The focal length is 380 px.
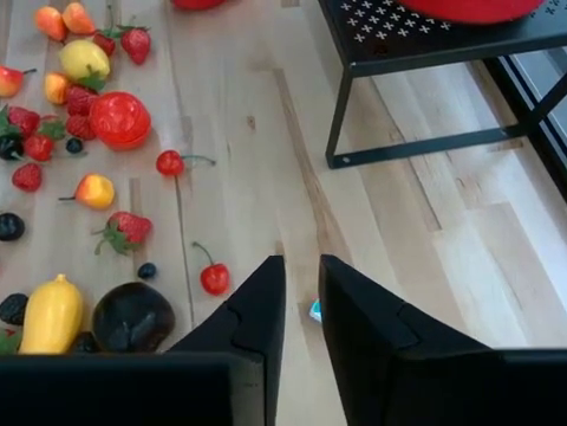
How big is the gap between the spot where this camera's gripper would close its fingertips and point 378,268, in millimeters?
238

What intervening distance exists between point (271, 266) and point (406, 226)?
0.916 feet

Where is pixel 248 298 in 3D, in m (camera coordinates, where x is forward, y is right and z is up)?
(0.077, -0.007, -0.017)

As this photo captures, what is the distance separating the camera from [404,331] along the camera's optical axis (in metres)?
0.064

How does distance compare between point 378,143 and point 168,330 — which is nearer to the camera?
point 168,330

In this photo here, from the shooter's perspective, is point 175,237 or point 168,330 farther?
point 175,237

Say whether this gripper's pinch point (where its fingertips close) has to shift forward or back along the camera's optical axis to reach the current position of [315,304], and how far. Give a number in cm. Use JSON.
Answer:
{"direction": "forward", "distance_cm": 19.8}

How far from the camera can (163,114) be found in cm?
39.4

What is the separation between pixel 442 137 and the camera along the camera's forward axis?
39.4cm

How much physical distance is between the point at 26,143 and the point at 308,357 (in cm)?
32.4

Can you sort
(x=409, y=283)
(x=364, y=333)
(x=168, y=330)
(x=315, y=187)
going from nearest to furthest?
(x=364, y=333) → (x=168, y=330) → (x=409, y=283) → (x=315, y=187)

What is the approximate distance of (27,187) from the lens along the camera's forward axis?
342 millimetres

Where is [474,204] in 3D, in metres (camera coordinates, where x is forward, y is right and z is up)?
(0.364, 0.178, 0.008)

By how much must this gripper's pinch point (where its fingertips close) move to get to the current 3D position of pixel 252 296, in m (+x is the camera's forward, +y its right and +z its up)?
(-0.032, -0.013, 0.002)

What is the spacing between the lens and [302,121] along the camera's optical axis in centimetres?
39.7

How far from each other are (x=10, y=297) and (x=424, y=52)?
0.358 m

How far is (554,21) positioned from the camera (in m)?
0.272

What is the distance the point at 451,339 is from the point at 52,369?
5.6 centimetres

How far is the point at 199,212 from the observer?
1.144ft

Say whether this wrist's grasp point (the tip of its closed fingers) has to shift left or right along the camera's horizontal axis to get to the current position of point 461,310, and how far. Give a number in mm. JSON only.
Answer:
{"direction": "right", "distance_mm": 140}

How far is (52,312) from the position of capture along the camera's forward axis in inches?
10.87

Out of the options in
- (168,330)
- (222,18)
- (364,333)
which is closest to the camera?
(364,333)

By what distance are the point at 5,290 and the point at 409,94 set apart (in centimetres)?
42.8

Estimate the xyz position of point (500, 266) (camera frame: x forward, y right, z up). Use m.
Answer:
(0.338, 0.188, -0.047)

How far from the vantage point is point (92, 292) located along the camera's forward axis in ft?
1.028

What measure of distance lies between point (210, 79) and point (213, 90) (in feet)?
0.051

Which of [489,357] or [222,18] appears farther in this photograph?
[222,18]
